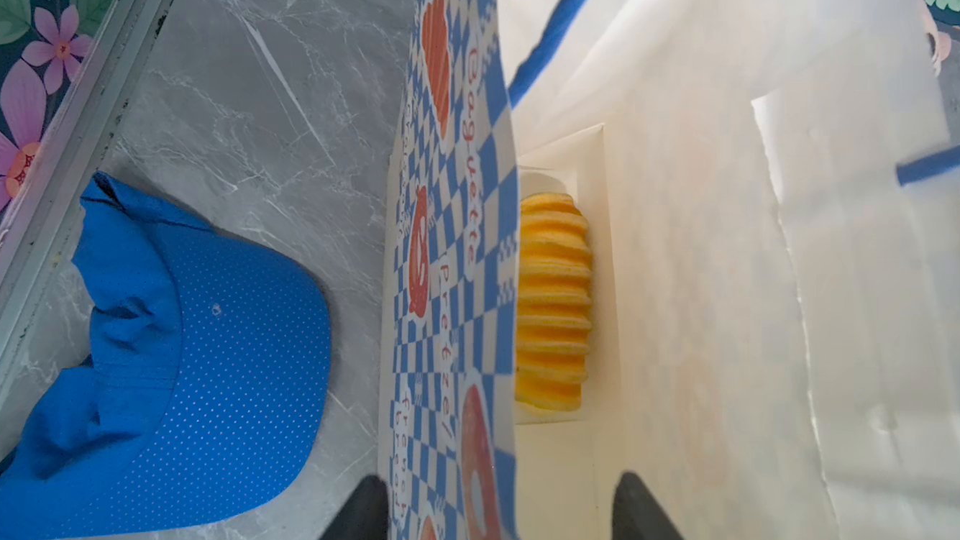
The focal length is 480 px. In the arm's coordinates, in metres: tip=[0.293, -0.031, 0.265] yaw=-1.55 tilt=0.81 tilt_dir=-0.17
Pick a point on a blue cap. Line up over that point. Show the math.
Blue cap: at (177, 367)
Spot straight below the gripper: (428, 430)
Offset right in the picture ≈ -0.146 m
Offset up in the picture ≈ 0.036 m
Picture right, in the arm's axes = (cos(yaw), sin(yaw)) = (cos(-1.55), sin(-1.55)) = (0.021, -1.000)
Picture up, in the arm's axes = (-sin(yaw), cos(yaw)) = (1.000, 0.021)
Move = offset right × picture right + offset up × picture up = -0.146 × (0.021, -1.000) + 0.036 × (1.000, 0.021) = (0.033, 0.147) m
Goal = tip + move = (0.293, -0.031) + (0.033, 0.147) = (0.326, 0.116) m
Length of the move = √(0.033² + 0.147²) = 0.151 m
Lined up before the move (within 0.02 m)? 0.151 ≥ 0.02, so no
